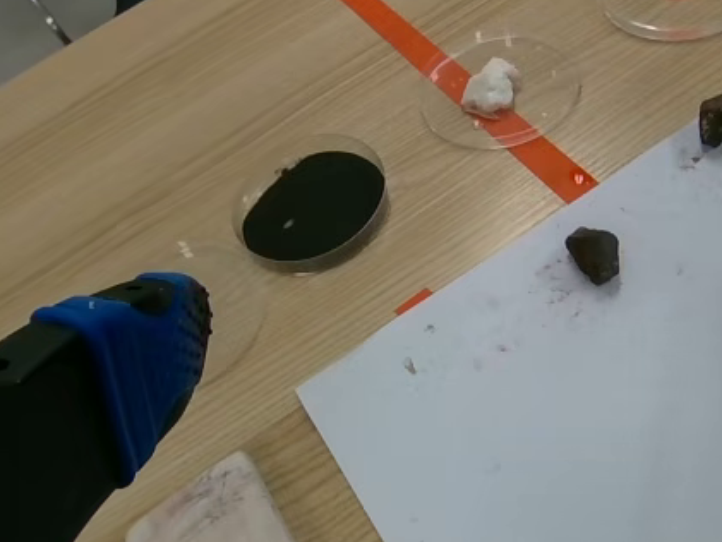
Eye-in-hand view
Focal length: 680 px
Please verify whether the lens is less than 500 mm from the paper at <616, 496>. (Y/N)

Y.

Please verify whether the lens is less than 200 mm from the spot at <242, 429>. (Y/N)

N.

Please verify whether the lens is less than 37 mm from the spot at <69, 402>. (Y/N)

N.

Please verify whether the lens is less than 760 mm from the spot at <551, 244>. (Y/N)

Y.

